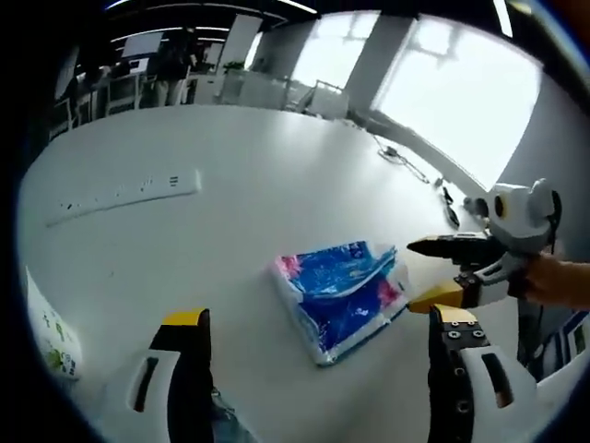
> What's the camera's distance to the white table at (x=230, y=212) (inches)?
8.6 inches
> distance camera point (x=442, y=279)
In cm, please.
27.2 centimetres
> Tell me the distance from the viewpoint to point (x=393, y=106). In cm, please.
188.2 centimetres
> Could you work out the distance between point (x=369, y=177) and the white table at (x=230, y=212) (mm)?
358 millimetres
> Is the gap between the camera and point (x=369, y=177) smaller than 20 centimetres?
no
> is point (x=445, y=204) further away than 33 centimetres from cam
yes
